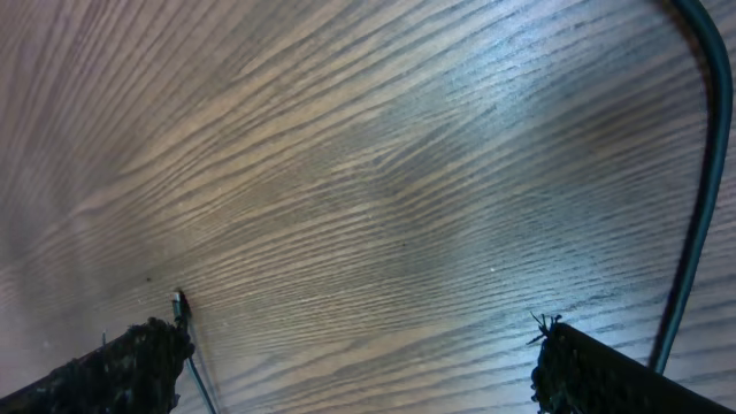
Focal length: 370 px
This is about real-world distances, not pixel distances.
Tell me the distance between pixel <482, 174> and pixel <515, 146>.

1.8cm

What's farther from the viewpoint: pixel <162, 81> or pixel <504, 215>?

Pixel <162, 81>

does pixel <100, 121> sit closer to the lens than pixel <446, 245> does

No

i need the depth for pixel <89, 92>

25.8cm

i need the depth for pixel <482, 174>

16.1cm

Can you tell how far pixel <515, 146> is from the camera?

15.2cm

